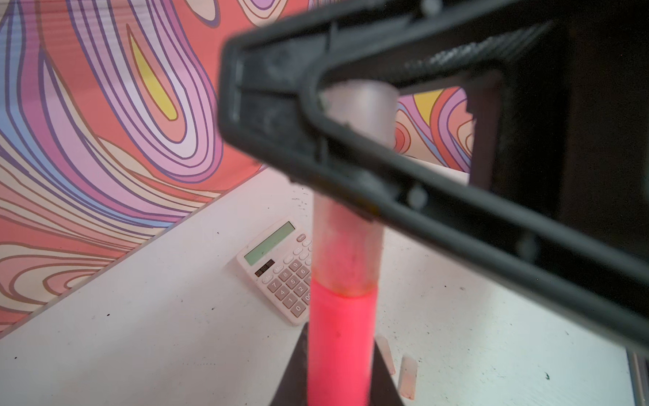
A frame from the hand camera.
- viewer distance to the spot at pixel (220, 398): 29.7 centimetres
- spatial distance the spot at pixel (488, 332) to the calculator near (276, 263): 31.4 centimetres
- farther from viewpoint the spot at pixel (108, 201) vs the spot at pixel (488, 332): the spot at pixel (108, 201)
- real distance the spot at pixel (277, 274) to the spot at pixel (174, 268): 19.7 centimetres
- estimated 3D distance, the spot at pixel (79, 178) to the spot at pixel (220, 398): 39.7 centimetres
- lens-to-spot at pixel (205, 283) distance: 41.4 centimetres
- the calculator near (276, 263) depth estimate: 40.1 centimetres
